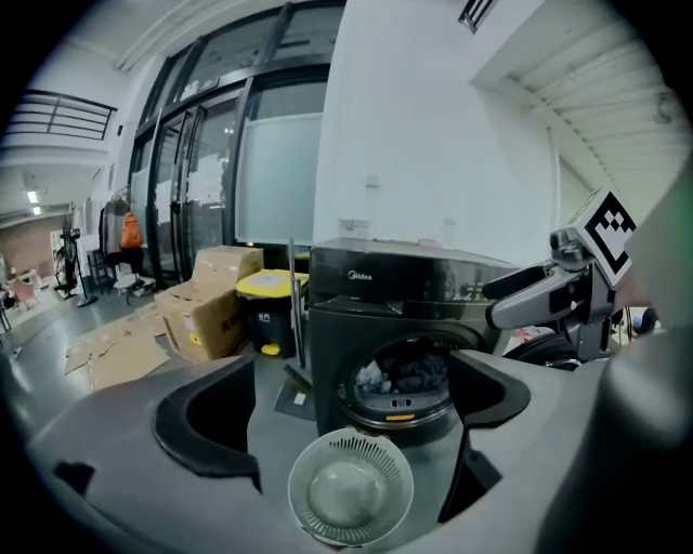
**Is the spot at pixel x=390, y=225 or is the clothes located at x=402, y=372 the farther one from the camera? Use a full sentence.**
Measured from the camera, the farther of the spot at pixel x=390, y=225 and the clothes located at x=402, y=372 is the spot at pixel x=390, y=225.

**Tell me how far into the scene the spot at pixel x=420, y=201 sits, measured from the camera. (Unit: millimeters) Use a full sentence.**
Along the camera's viewing axis, the spot at pixel x=420, y=201 is 1031 millimeters out.

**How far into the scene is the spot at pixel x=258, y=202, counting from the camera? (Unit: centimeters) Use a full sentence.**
The estimated depth of the spot at pixel x=258, y=202 from the camera is 134.2 centimeters.

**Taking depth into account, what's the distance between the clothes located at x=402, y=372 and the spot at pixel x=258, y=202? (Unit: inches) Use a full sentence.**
The clothes located at x=402, y=372 and the spot at pixel x=258, y=202 sit about 67.3 inches from each other.

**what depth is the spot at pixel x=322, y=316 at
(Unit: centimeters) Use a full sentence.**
From the viewpoint of this photo, the spot at pixel x=322, y=316 is 34.4 centimeters away.

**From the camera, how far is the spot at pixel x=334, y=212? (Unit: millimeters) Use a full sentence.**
The spot at pixel x=334, y=212 lies at roughly 1056 millimeters from the camera.

